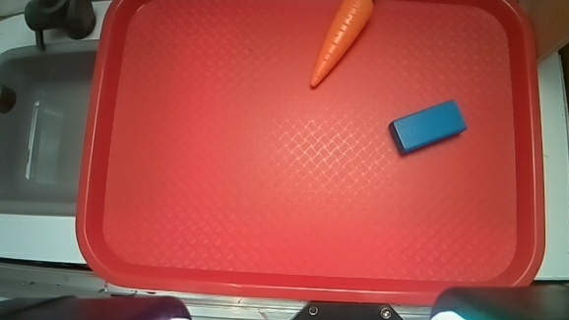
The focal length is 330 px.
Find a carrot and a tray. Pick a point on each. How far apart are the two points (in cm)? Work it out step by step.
Carrot: pixel (342, 37), depth ≈ 30.9 cm
Tray: pixel (246, 158), depth ≈ 31.5 cm
Difference across the image ≈ 14.8 cm
Depth difference = 31.5 − 30.9 = 0.6 cm
Straight-line distance = √(difference across the image² + depth difference²) = √(14.8² + 0.6²) = 14.8 cm
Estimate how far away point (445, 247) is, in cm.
30.2
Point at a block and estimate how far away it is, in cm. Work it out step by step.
Location: (427, 125)
Edge pixels: (394, 139), (461, 114)
Span in pixels = √((461 − 394)² + (139 − 114)²) = 72 px
Actual span ≈ 7.0 cm
Distance from the camera = focal length × actual span ÷ span in pixels = 330 × 7.0 ÷ 72 = 32.1 cm
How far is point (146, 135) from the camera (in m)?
0.319
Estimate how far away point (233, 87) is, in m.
0.322
